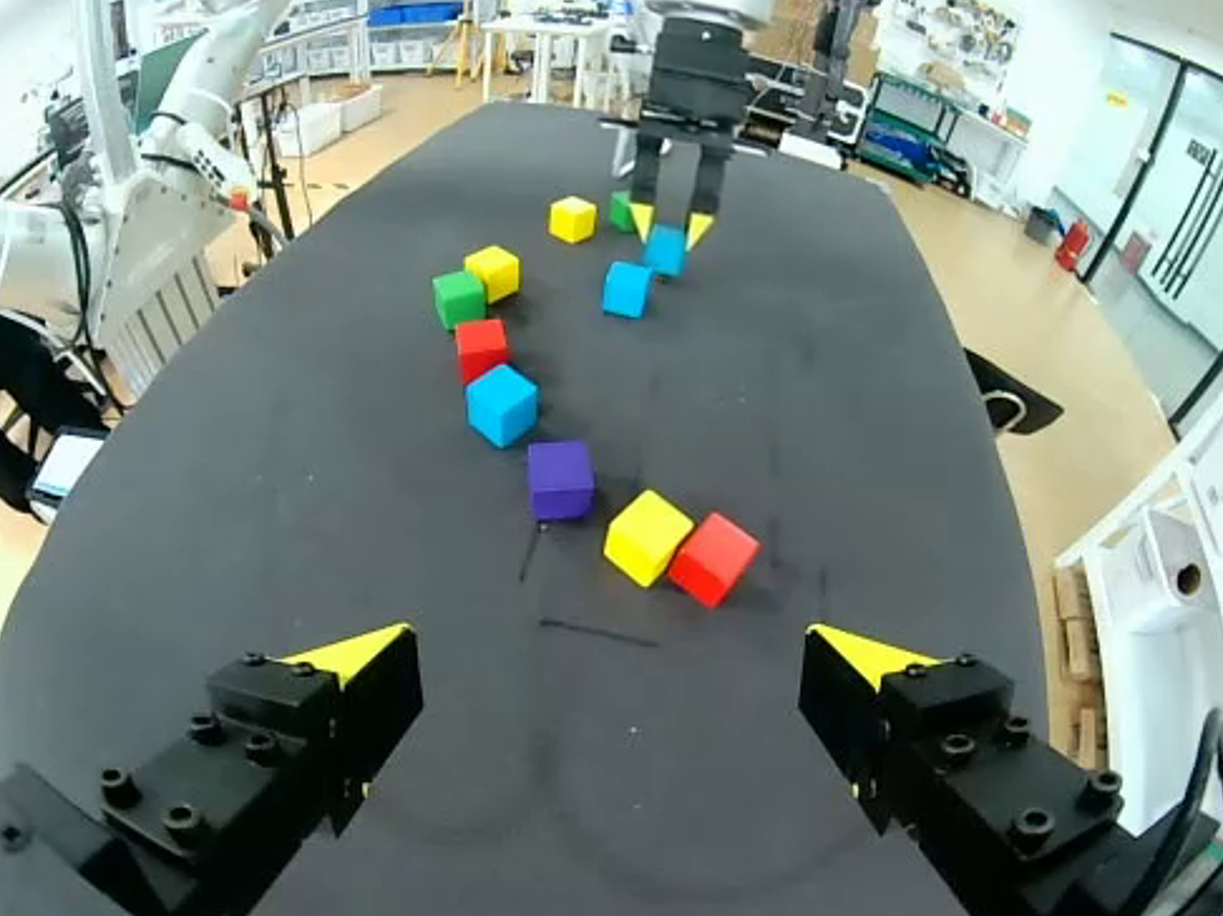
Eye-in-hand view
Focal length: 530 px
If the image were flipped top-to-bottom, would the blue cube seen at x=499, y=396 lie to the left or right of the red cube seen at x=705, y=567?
left
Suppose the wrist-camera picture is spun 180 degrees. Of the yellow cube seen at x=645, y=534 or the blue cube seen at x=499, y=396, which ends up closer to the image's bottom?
the blue cube
